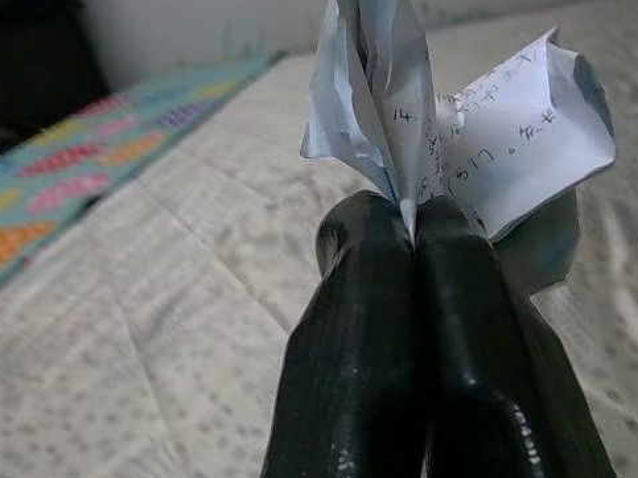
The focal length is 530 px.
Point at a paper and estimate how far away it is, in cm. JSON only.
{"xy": [503, 144], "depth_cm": 12.2}
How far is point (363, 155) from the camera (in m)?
0.10
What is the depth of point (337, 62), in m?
0.10
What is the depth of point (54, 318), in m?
0.49
